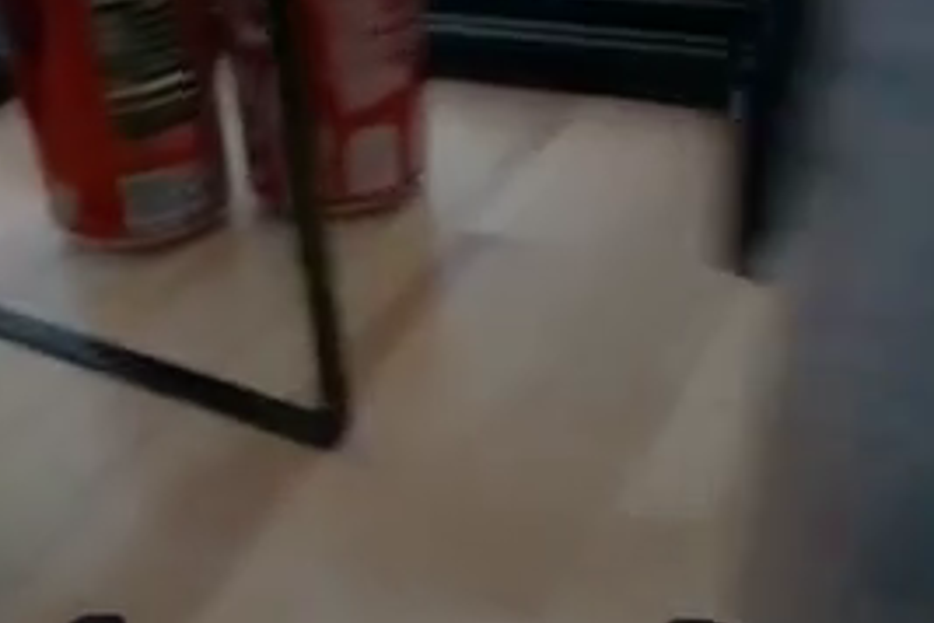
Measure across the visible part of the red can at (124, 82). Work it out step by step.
Actual span ~ 5.9 cm
Opposite edges: (27, 104), (211, 64)
Span in pixels = sqrt((211 - 27)**2 + (104 - 64)**2) = 188 px
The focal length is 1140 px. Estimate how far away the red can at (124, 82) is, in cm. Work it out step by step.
Depth = focal length * actual span / span in pixels = 1140 * 5.9 / 188 = 35.8 cm
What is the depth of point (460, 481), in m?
0.272
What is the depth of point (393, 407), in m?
0.298
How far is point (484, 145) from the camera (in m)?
0.420
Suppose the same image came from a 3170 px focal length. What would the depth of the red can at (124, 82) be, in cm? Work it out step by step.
Depth = focal length * actual span / span in pixels = 3170 * 5.9 / 188 = 99.5 cm
